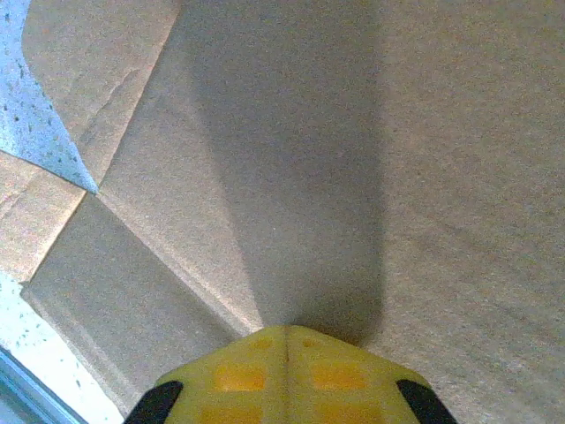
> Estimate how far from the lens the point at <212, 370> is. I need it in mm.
Approx. 67mm.
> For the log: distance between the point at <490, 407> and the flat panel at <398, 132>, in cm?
Approx. 6.5cm.
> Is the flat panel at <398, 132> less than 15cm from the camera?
Yep.
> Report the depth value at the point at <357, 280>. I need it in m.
Approx. 0.086m.
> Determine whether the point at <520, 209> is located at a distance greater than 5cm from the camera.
Yep.
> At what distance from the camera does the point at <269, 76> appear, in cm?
Approx. 9.1cm.
